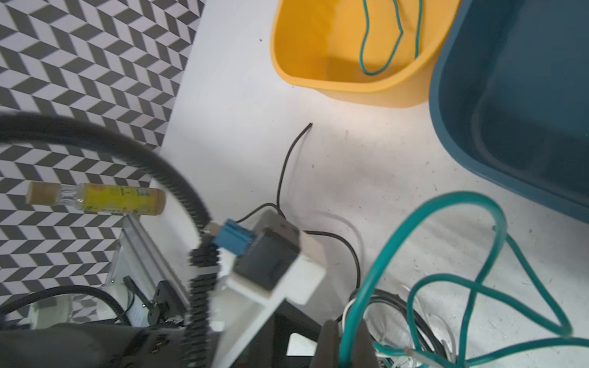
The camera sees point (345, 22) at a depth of 28 centimeters.
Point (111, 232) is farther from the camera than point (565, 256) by 49 centimeters.
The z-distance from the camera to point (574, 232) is 13 centimeters.
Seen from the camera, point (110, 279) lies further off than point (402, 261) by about 44 centimeters.
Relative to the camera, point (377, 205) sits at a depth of 23 centimeters.
